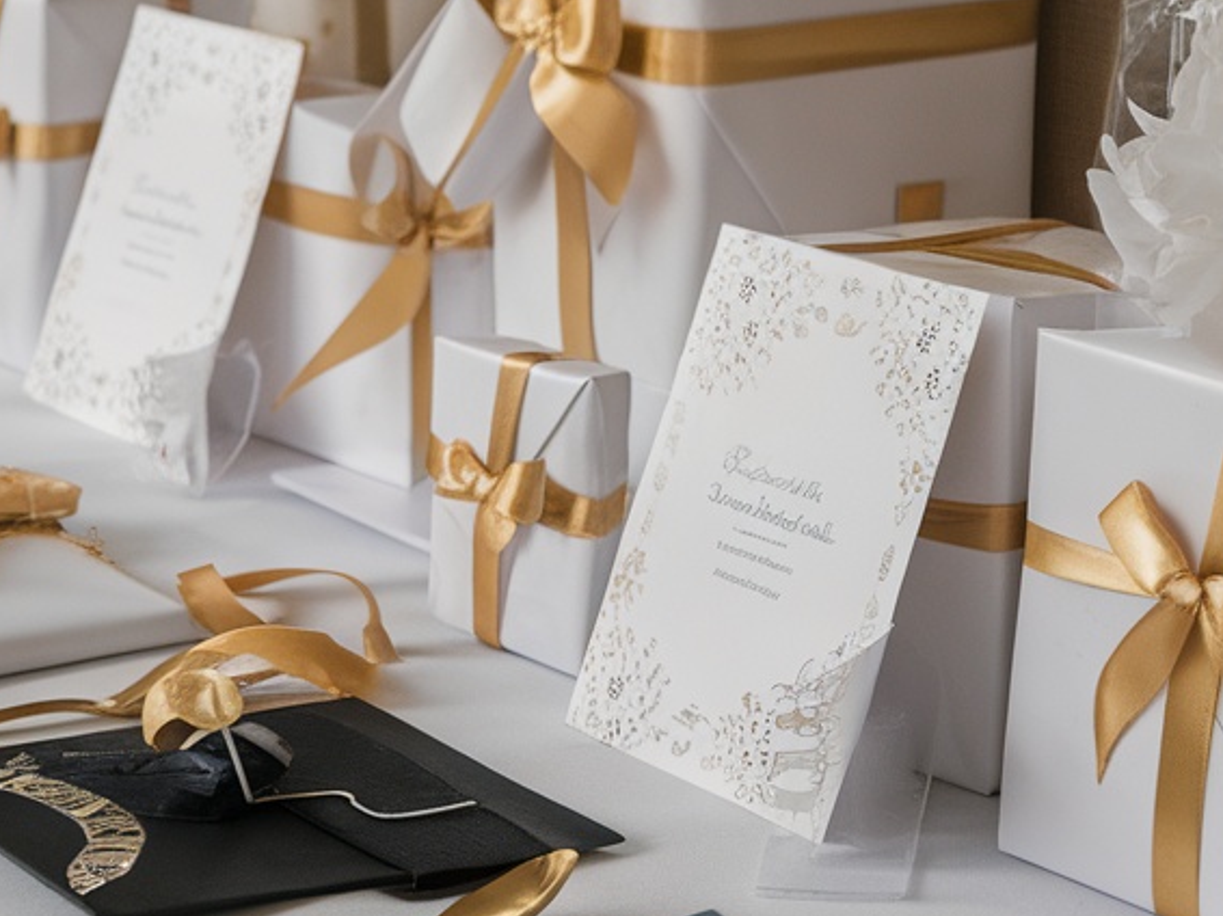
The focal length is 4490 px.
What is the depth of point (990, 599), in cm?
135.2
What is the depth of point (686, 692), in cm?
138.0
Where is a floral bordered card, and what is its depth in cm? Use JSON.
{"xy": [776, 526], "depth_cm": 136.6}
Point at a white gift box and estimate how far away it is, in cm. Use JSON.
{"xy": [768, 31], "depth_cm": 151.9}
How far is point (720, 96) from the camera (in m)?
1.511
